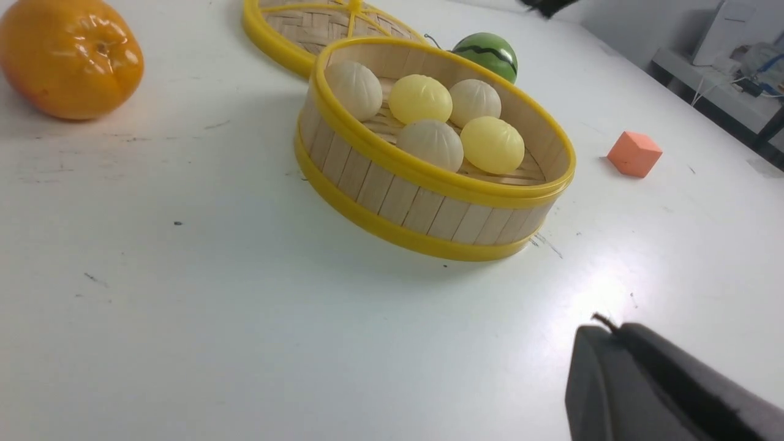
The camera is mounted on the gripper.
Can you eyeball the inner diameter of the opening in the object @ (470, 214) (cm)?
21.0 cm

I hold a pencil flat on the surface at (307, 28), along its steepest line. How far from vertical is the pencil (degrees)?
76 deg

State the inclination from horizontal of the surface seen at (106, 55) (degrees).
50 deg

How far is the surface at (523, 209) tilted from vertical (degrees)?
0 deg

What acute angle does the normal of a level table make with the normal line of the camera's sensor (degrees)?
54 deg

